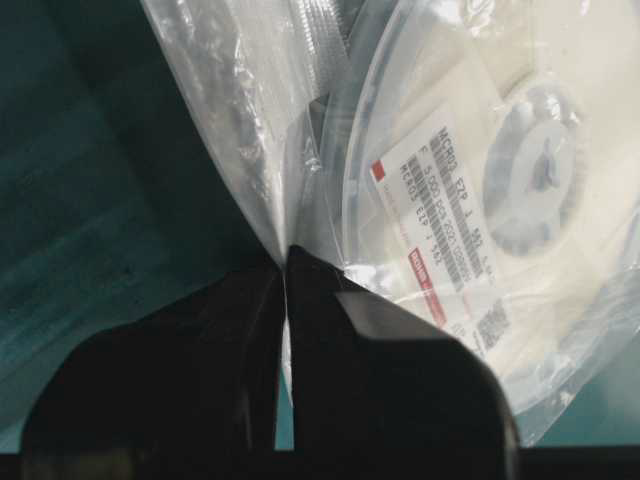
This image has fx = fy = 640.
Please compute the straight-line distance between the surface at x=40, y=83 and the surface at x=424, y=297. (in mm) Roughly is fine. 124
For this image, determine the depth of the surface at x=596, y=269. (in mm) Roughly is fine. 239
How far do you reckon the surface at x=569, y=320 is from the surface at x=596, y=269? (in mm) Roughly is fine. 23
